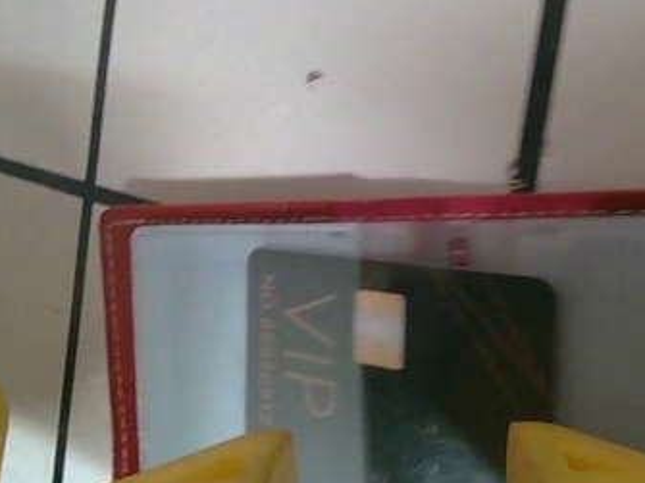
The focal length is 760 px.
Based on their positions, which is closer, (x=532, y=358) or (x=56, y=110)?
(x=532, y=358)

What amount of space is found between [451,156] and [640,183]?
2.9 cm

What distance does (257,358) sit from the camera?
0.13 m

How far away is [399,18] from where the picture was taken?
12.0cm

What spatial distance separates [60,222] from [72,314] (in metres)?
0.02

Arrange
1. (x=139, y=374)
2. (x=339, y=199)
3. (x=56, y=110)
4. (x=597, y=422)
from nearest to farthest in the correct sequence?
(x=597, y=422)
(x=339, y=199)
(x=139, y=374)
(x=56, y=110)

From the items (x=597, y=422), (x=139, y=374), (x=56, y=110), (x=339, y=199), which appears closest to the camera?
(x=597, y=422)

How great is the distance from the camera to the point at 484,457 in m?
0.11

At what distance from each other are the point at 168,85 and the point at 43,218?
5.1 cm

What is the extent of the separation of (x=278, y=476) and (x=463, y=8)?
72mm

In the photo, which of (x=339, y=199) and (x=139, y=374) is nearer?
(x=339, y=199)

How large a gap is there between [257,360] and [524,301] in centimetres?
5.1

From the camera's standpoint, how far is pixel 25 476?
19.1 cm

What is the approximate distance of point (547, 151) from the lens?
0.349 feet

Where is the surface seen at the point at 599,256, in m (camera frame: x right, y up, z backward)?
(0.036, -0.002, -0.096)

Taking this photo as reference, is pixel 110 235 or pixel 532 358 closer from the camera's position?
pixel 532 358

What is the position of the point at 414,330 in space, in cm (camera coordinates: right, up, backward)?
(1.4, -1.3, -11.2)

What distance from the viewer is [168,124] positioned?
0.506 ft

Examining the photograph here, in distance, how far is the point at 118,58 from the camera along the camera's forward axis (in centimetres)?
16.3

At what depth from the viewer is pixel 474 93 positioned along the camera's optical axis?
0.11 meters

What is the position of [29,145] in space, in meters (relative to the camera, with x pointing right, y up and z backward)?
(-0.069, 0.023, -0.184)

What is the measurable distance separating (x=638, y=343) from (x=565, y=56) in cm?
4.1

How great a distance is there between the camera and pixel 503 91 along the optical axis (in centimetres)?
11.0
